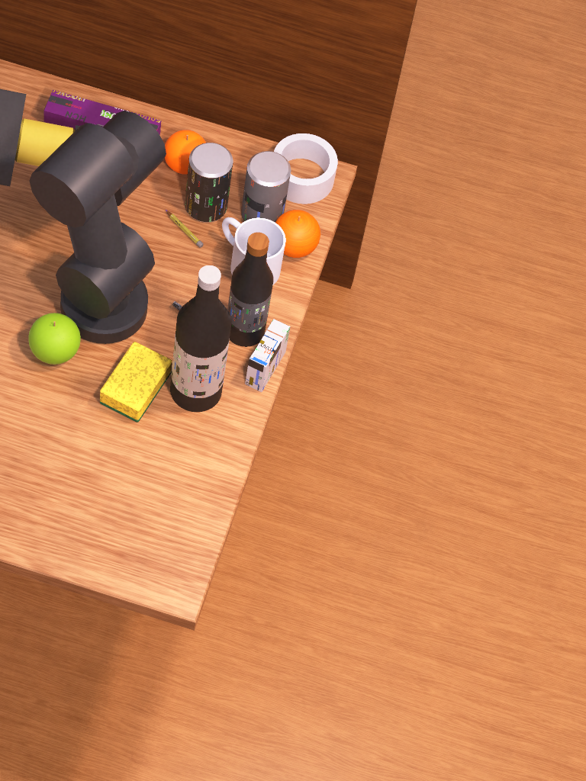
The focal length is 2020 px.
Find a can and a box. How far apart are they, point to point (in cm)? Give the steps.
Can: at (265, 186), depth ≈ 301.5 cm
Box: at (267, 355), depth ≈ 291.6 cm
Offset in the image plane ≈ 25.4 cm
Depth offset = 301.5 - 291.6 = 9.9 cm
Straight-line distance = √(offset in the image plane² + depth offset²) = √(25.4² + 9.9²) = 27.3 cm
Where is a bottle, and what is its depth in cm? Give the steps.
Pixel: (201, 346)
Edge pixels: (175, 335), (228, 342)
Size in pixels = √((228 - 175)² + (342 - 335)²) = 53 px
Actual size ≈ 7.4 cm
Depth = focal length × actual size / size in pixels = 2020 × 7.4 / 53 = 282.0 cm
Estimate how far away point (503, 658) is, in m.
3.57
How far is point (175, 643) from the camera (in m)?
3.52
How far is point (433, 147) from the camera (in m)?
4.14
